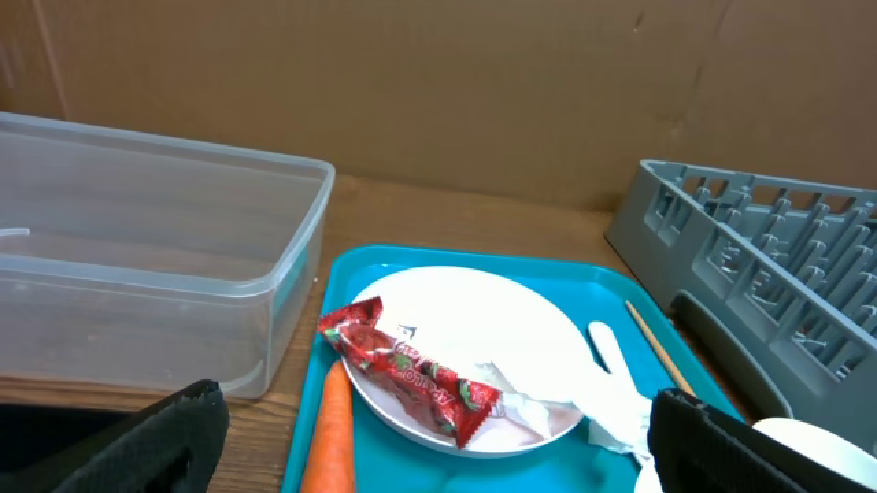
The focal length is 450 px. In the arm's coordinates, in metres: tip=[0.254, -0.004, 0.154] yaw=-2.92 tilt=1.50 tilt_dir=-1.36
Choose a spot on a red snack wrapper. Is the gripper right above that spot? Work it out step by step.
Red snack wrapper: at (446, 401)
Going straight down, the gripper lands: below the picture
Error right in the picture ≈ 0.026 m
Error up in the picture ≈ 0.106 m
Picture right, in the arm's axes = (cos(yaw), sin(yaw)) = (cos(-2.92), sin(-2.92)) = (-0.976, -0.220)
Picture up, in the arm's axes = (-sin(yaw), cos(yaw)) = (0.220, -0.976)
Move = error right × picture right + error up × picture up = 0.026 × (-0.976, -0.220) + 0.106 × (0.220, -0.976) = (-0.002, -0.109) m
Goal = tip + move = (0.254, -0.004) + (-0.002, -0.109) = (0.252, -0.113) m
Distance to move = √((-0.002)² + (-0.109)²) = 0.109 m
Lined up (within 0.02 m)? 0.109 ≥ 0.02, so no
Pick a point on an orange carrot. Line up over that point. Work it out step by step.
Orange carrot: at (330, 473)
Going straight down, the gripper lands: below the picture
Error right in the picture ≈ -0.029 m
Error up in the picture ≈ 0.068 m
Picture right, in the arm's axes = (cos(yaw), sin(yaw)) = (cos(-2.92), sin(-2.92)) = (-0.976, -0.220)
Picture up, in the arm's axes = (-sin(yaw), cos(yaw)) = (0.220, -0.976)
Move = error right × picture right + error up × picture up = -0.029 × (-0.976, -0.220) + 0.068 × (0.220, -0.976) = (0.043, -0.060) m
Goal = tip + move = (0.254, -0.004) + (0.043, -0.060) = (0.297, -0.064) m
Distance to move = √(0.043² + (-0.060)²) = 0.074 m
Lined up before moving (within 0.02 m)? 0.074 ≥ 0.02, so no
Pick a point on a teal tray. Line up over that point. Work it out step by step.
Teal tray: at (570, 466)
Going straight down, the gripper lands: below the picture
Error right in the picture ≈ 0.111 m
Error up in the picture ≈ 0.103 m
Picture right, in the arm's axes = (cos(yaw), sin(yaw)) = (cos(-2.92), sin(-2.92)) = (-0.976, -0.220)
Picture up, in the arm's axes = (-sin(yaw), cos(yaw)) = (0.220, -0.976)
Move = error right × picture right + error up × picture up = 0.111 × (-0.976, -0.220) + 0.103 × (0.220, -0.976) = (-0.086, -0.125) m
Goal = tip + move = (0.254, -0.004) + (-0.086, -0.125) = (0.168, -0.129) m
Distance to move = √((-0.086)² + (-0.125)²) = 0.152 m
Lined up before moving (within 0.02 m)? 0.152 ≥ 0.02, so no
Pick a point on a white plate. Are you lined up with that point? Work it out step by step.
White plate: at (461, 303)
Going straight down, the gripper lands: below the picture
Error right in the picture ≈ 0.045 m
Error up in the picture ≈ 0.238 m
Picture right, in the arm's axes = (cos(yaw), sin(yaw)) = (cos(-2.92), sin(-2.92)) = (-0.976, -0.220)
Picture up, in the arm's axes = (-sin(yaw), cos(yaw)) = (0.220, -0.976)
Move = error right × picture right + error up × picture up = 0.045 × (-0.976, -0.220) + 0.238 × (0.220, -0.976) = (0.008, -0.242) m
Goal = tip + move = (0.254, -0.004) + (0.008, -0.242) = (0.262, -0.246) m
Distance to move = √(0.008² + (-0.242)²) = 0.242 m
Lined up (within 0.02 m)? 0.242 ≥ 0.02, so no
